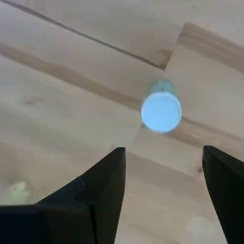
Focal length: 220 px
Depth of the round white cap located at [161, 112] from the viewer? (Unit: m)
0.141 metres.
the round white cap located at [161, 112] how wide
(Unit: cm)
2.5 centimetres.
